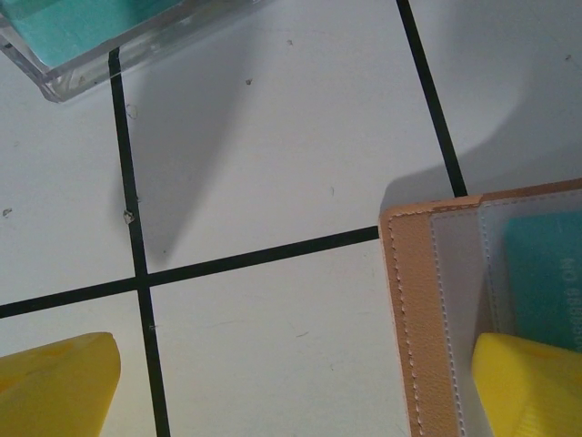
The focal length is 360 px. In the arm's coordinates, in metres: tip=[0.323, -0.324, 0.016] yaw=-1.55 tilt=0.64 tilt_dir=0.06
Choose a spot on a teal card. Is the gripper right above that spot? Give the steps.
Teal card: pixel (550, 272)
Spot straight below the gripper: (295, 345)
Gap right in the image: about 0.070 m
Gap up in the image: about 0.020 m
Image right, in the arm's axes = (cos(yaw), sin(yaw)) = (cos(-1.55), sin(-1.55)) = (0.021, -1.000)
Image up, in the arm's axes = (-sin(yaw), cos(yaw)) = (1.000, 0.021)
Move = gap right * image right + gap up * image up = 0.070 * (0.021, -1.000) + 0.020 * (1.000, 0.021) = (0.021, -0.070) m
New position = tip + move = (0.323, -0.324) + (0.021, -0.070) = (0.344, -0.394) m
Length of the move = sqrt(0.021^2 + (-0.070)^2) = 0.073 m
Lined up (within 0.02 m)? 0.073 >= 0.02, so no
